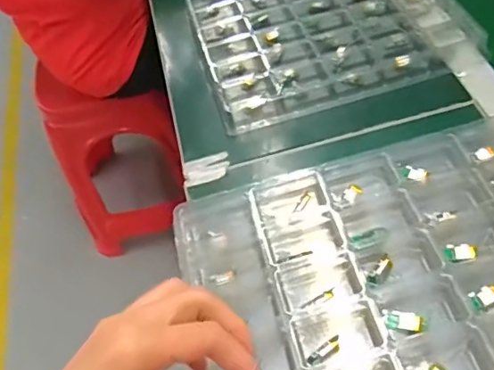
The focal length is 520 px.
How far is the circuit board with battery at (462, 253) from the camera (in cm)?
37.2
